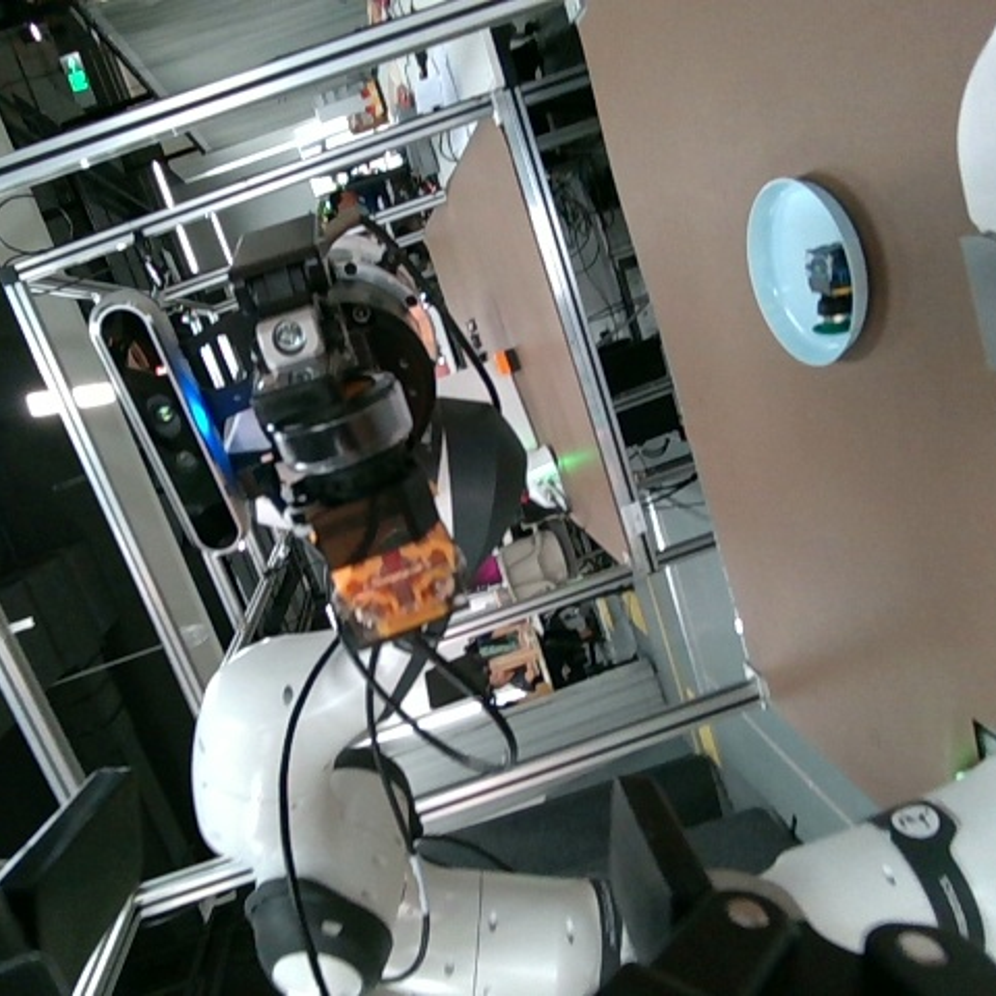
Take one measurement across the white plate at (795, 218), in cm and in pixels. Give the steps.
Real size ≈ 17.9 cm
Opposite edges: (794, 179), (820, 363)
Size in pixels = √((820 - 794)² + (363 - 179)²) = 186 px
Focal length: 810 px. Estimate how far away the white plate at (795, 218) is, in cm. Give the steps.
Distance = focal length × real size / size in pixels = 810 × 17.9 / 186 = 78.0 cm
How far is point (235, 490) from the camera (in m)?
0.332
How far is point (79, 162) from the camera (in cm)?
114.0
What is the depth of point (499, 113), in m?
1.780
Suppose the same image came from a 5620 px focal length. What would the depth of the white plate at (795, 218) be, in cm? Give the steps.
Distance = focal length × real size / size in pixels = 5620 × 17.9 / 186 = 540.8 cm
